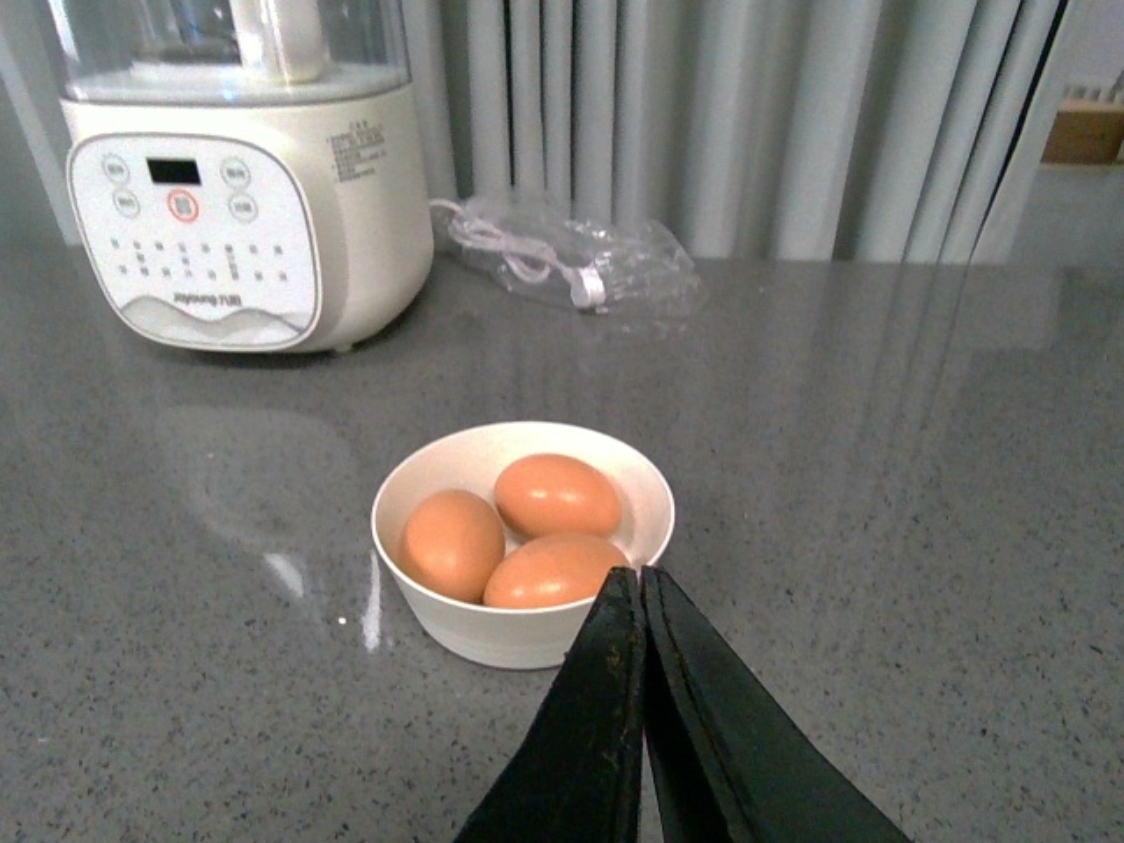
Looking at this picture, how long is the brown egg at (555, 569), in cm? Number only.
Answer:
5.1
